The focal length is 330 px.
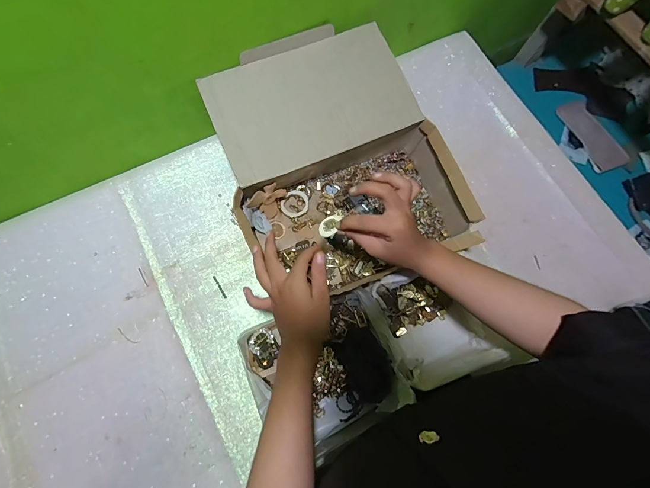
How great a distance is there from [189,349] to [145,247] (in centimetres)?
18.9

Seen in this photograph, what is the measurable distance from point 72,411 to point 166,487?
17.9cm

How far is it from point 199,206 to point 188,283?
13.8 cm

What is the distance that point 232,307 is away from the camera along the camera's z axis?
0.550 metres

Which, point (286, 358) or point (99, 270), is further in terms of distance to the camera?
point (99, 270)

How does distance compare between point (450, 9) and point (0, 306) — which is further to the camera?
point (450, 9)

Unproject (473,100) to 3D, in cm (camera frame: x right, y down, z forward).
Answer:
(29.0, -28.2, 66.9)

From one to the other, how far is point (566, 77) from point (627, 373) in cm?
89.8

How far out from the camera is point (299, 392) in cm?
37.1

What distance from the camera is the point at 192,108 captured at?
530 millimetres

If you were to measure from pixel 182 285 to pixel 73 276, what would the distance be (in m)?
0.184

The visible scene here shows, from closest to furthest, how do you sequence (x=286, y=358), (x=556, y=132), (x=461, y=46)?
(x=286, y=358) → (x=461, y=46) → (x=556, y=132)

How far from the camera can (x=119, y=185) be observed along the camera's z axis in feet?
1.901

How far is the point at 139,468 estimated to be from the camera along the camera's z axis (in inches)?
18.73

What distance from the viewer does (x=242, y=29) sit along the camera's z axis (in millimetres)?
456

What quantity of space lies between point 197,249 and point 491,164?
1.837 ft

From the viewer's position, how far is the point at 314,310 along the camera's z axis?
377mm

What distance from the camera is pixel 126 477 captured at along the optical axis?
47.1 cm

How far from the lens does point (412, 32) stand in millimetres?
638

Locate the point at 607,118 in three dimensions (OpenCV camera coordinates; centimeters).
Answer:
(66.9, -30.1, 83.5)

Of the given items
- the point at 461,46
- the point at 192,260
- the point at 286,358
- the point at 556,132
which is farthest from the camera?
the point at 556,132

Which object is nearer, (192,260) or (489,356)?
(489,356)

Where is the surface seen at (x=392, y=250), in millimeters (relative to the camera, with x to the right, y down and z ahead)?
(79, 6, 404)
